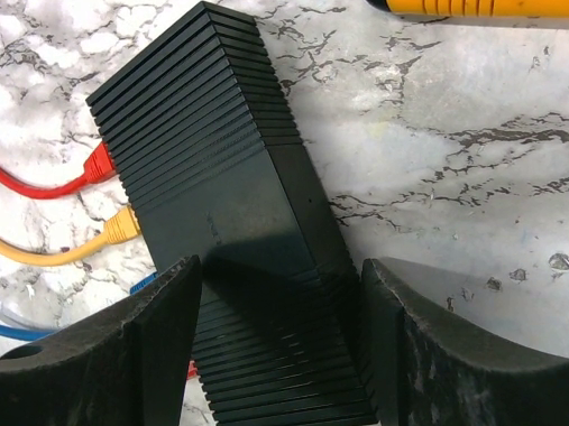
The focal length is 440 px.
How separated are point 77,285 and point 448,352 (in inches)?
8.51

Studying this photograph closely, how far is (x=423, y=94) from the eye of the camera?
133 millimetres

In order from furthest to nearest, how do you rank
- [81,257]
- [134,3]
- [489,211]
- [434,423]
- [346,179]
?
1. [81,257]
2. [134,3]
3. [346,179]
4. [489,211]
5. [434,423]

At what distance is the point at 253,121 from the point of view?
133 millimetres

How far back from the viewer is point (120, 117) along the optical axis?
6.27 inches

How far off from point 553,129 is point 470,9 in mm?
40

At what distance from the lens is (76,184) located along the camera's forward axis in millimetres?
216

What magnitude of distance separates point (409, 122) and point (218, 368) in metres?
0.106

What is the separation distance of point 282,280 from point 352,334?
0.027 metres

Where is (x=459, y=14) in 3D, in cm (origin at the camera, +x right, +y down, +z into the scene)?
(4.7, -5.3, 11.5)

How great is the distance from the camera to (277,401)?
0.147 m

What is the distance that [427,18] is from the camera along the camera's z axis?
0.424 feet

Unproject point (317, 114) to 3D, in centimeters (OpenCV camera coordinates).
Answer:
(1.1, -3.4, 15.2)

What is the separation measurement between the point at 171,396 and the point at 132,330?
0.030 metres

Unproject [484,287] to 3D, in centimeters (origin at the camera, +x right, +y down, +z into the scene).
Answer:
(6.2, 2.3, 13.3)

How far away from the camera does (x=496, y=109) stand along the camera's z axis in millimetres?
124

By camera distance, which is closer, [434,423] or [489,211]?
[434,423]

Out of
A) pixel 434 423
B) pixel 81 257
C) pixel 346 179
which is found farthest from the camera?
pixel 81 257

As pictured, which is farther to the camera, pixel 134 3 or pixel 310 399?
pixel 134 3

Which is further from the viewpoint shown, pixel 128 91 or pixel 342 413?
pixel 128 91

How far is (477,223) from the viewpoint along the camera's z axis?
13.2cm

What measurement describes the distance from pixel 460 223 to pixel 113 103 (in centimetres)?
12.6

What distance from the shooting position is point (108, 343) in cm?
8.0
